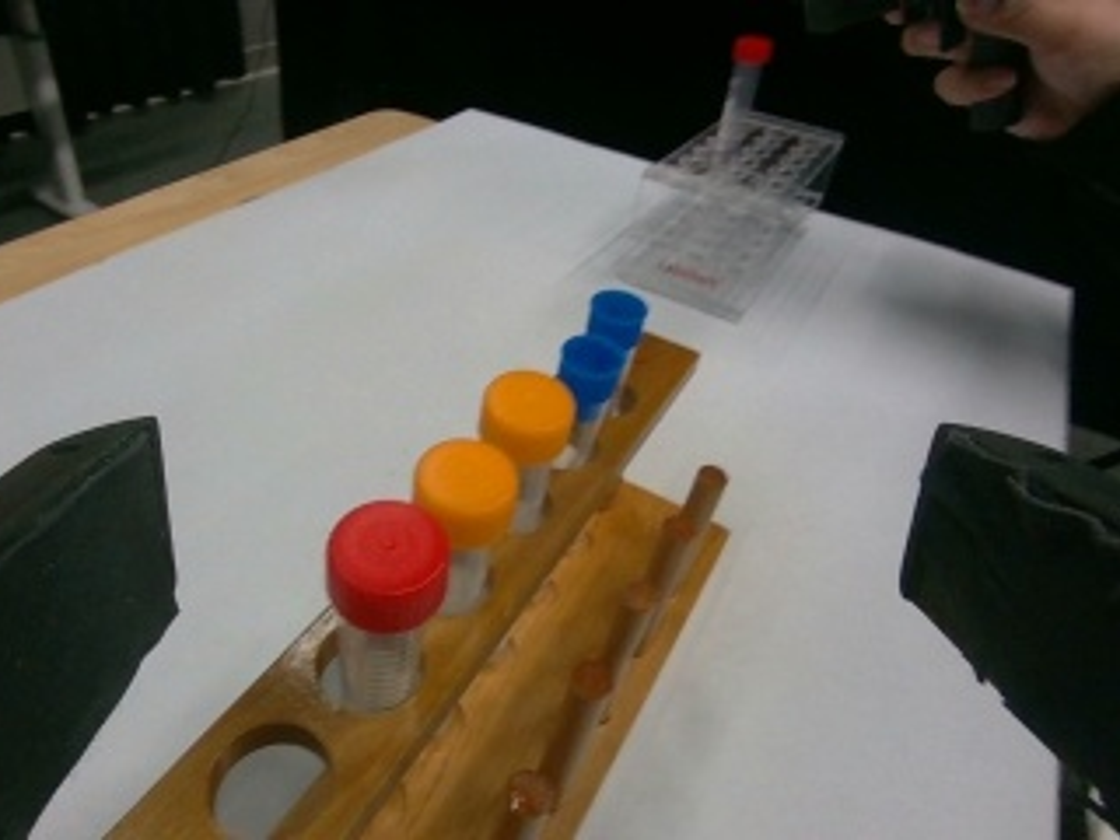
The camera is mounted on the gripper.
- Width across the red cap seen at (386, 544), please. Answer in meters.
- about 0.019m
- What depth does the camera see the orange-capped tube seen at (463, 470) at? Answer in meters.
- about 0.149m
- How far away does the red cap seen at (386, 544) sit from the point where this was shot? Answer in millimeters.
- about 127mm
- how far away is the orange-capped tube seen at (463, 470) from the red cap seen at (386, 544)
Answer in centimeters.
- about 2.8cm
